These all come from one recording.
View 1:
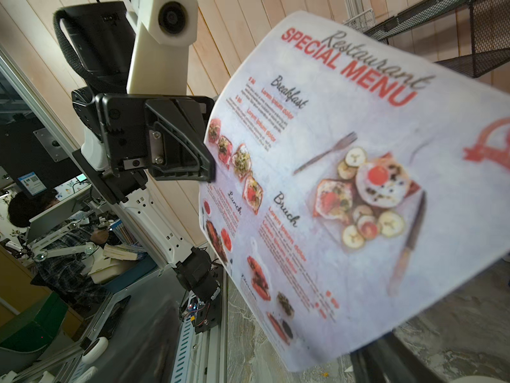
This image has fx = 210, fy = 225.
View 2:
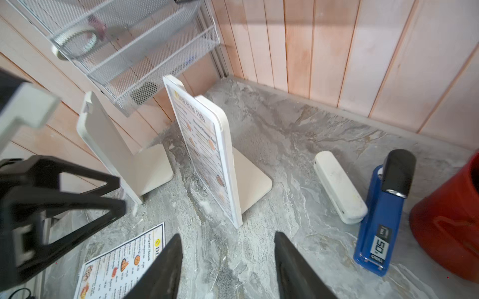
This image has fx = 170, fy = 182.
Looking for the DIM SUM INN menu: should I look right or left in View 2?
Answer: Left.
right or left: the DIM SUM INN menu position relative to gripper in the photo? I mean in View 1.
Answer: Right.
